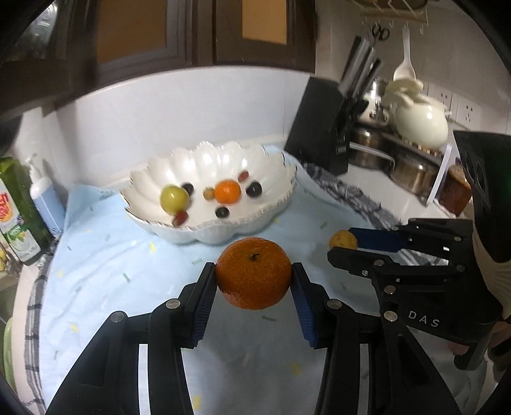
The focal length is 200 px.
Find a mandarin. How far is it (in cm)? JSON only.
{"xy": [252, 270], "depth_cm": 9.8}
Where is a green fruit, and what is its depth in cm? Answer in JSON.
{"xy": [174, 199], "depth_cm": 28.0}
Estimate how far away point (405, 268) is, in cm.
9.2
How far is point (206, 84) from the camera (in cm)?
33.9
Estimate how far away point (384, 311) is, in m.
0.082
